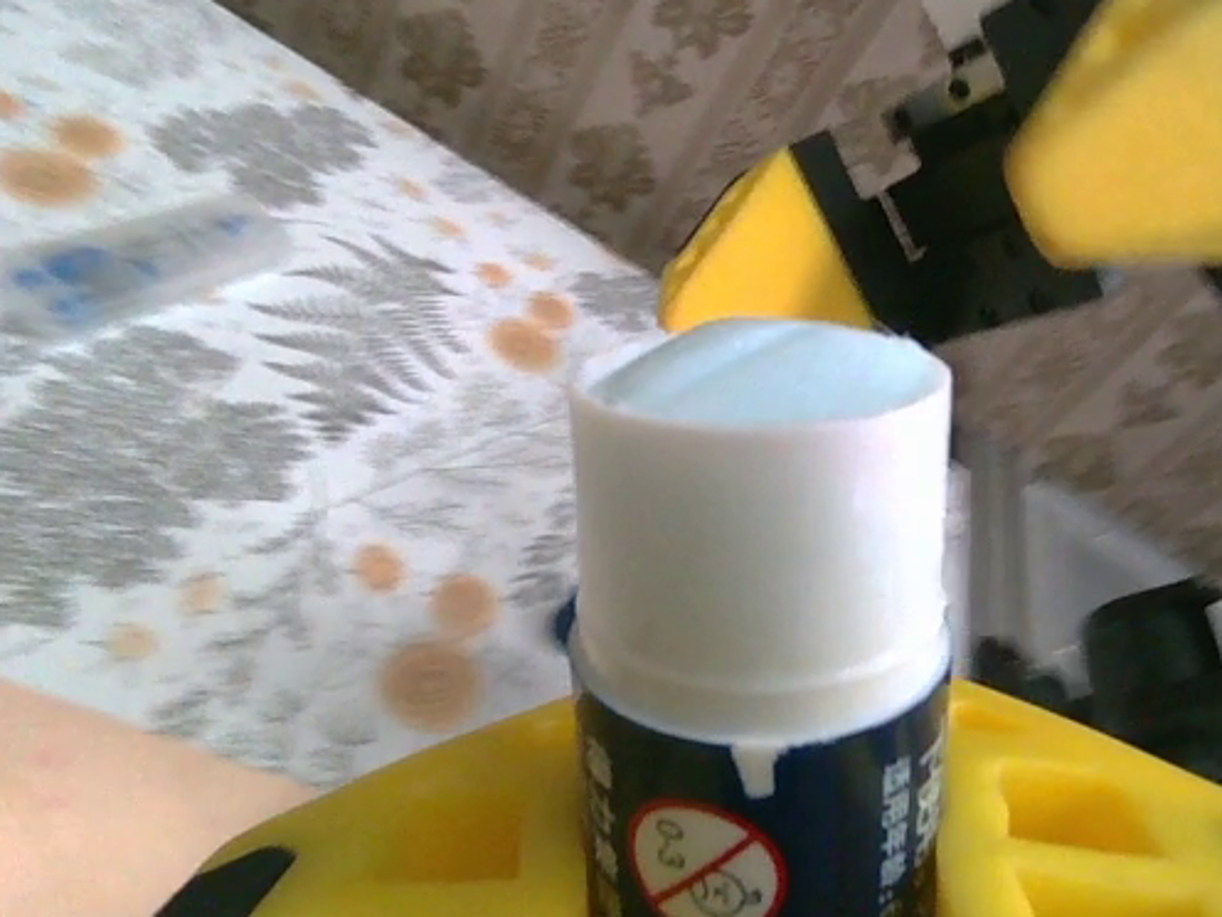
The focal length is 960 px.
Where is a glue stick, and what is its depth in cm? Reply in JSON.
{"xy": [760, 602], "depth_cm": 4.9}
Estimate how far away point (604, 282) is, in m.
0.63
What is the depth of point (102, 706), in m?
0.31
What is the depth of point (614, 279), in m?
0.64
